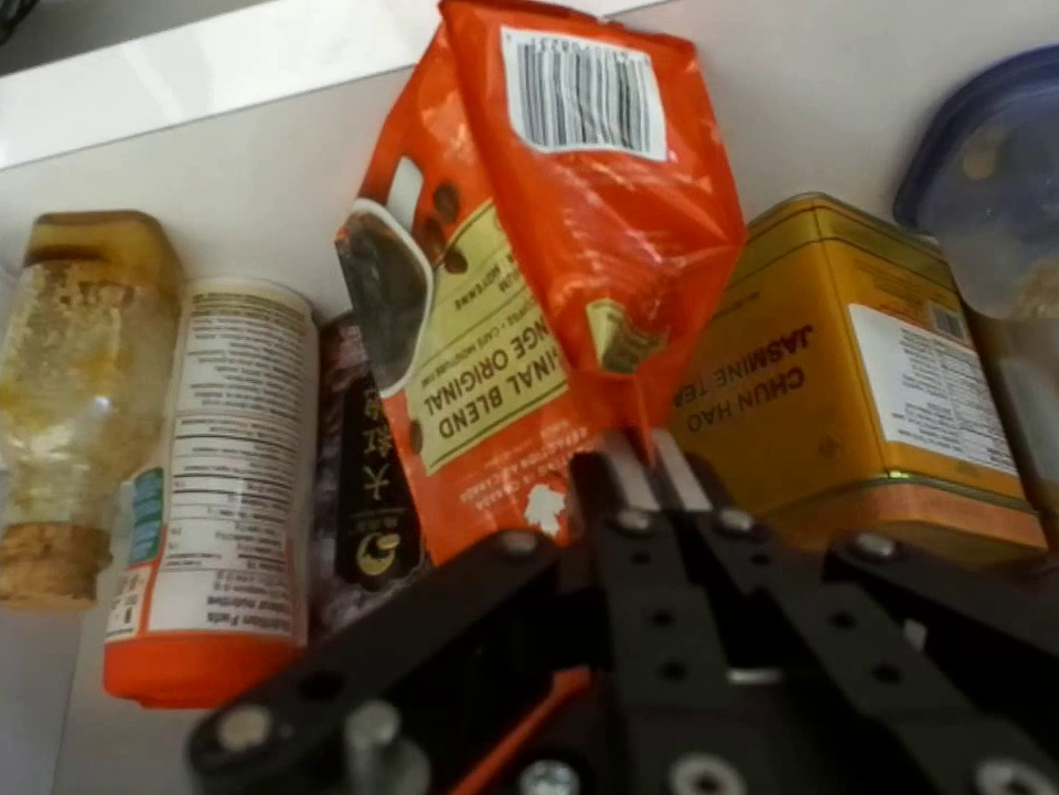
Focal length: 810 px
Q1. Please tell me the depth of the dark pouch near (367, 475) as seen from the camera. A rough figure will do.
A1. Roughly 28 cm from the viewpoint.

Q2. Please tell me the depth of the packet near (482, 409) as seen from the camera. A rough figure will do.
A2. Roughly 18 cm from the viewpoint.

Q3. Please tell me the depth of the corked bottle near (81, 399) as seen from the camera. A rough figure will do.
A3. Roughly 23 cm from the viewpoint.

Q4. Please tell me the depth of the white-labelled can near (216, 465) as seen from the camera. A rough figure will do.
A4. Roughly 26 cm from the viewpoint.

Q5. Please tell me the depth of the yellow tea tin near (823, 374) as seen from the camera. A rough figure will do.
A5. Roughly 25 cm from the viewpoint.

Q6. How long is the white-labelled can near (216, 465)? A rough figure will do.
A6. Roughly 14 cm at its longest.

